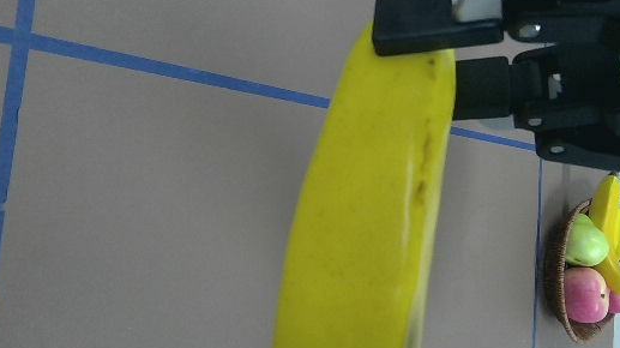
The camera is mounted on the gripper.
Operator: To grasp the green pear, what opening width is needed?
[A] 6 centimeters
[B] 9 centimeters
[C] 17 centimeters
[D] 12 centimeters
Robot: A
